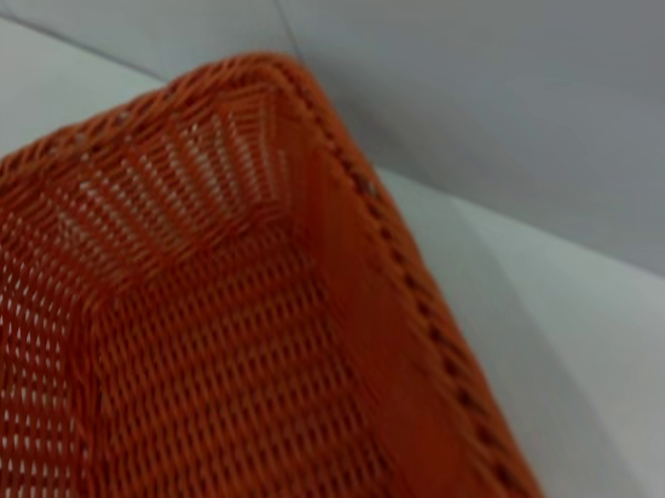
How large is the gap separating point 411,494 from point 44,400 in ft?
0.58

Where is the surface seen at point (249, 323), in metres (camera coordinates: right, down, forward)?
(-0.041, 0.037, 0.362)

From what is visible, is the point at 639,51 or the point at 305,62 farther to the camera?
the point at 305,62

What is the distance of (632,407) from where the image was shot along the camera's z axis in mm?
283

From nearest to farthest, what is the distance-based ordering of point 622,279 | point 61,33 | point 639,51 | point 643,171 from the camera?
point 639,51, point 643,171, point 622,279, point 61,33

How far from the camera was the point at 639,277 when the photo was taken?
1.035ft

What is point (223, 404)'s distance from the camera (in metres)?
0.34

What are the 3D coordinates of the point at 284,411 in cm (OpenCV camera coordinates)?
(-2.1, 7.2, 32.4)

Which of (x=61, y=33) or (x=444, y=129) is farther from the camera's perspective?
(x=61, y=33)

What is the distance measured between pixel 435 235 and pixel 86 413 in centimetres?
19.0

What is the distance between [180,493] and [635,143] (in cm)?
22.9

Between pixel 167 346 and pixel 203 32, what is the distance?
17.8cm

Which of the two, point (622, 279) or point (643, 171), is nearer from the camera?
point (643, 171)

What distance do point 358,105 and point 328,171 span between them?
7.4 cm

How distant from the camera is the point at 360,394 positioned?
31.7cm

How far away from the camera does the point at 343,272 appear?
0.32 m

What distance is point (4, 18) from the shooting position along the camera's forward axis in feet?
2.13

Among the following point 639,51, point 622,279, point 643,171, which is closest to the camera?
point 639,51

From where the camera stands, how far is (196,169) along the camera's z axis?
1.199 feet

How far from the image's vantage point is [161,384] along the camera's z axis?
0.35 meters

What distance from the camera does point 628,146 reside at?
0.26m

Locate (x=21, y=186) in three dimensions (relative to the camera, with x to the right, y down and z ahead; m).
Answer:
(-0.145, -0.029, 0.341)

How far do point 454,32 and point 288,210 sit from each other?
0.15 m
